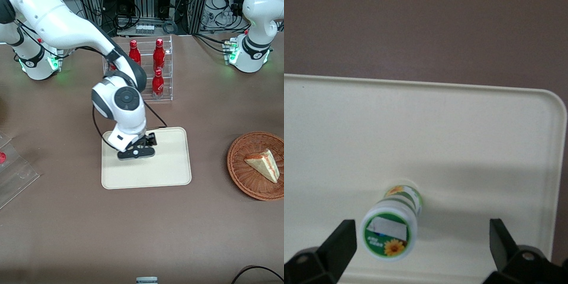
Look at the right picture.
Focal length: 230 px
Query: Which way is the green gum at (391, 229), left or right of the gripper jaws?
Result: left
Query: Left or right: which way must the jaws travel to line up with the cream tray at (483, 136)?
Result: right
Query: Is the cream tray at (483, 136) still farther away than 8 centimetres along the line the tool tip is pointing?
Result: yes
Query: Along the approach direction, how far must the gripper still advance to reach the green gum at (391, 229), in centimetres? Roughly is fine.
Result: ~4 centimetres
